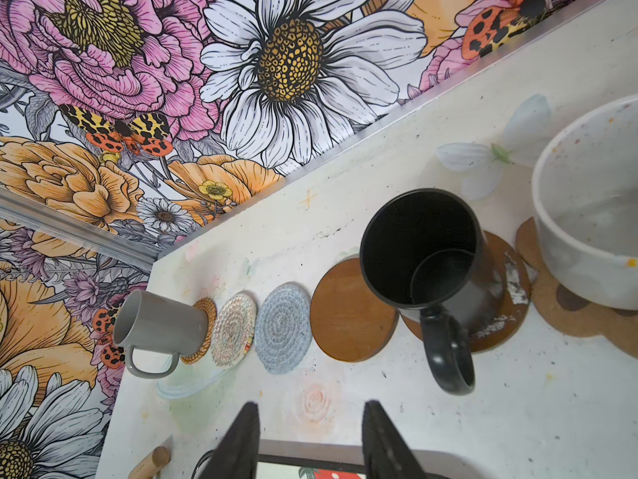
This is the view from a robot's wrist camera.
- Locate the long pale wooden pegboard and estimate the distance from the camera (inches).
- This photo doesn't show any long pale wooden pegboard.
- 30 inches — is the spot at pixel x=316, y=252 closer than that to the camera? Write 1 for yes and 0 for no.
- 1
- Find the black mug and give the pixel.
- x=418, y=248
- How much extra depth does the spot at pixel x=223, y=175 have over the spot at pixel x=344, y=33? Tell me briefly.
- Around 7.5 inches deeper.
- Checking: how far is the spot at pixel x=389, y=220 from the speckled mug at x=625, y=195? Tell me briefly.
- My estimate is 6.2 inches.
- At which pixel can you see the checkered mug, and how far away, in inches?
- The camera can't see the checkered mug from here.
